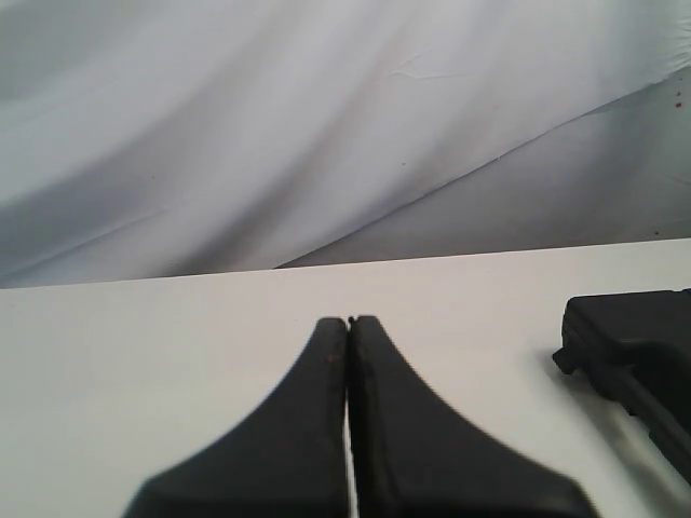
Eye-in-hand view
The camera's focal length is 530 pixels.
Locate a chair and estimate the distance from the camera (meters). Not found
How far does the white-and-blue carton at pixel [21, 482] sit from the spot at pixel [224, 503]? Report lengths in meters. Not in view
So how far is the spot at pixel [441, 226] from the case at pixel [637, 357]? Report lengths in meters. About 0.594m
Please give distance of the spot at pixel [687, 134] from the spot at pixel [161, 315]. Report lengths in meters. About 0.956m
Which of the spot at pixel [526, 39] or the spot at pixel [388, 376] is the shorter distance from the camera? The spot at pixel [388, 376]
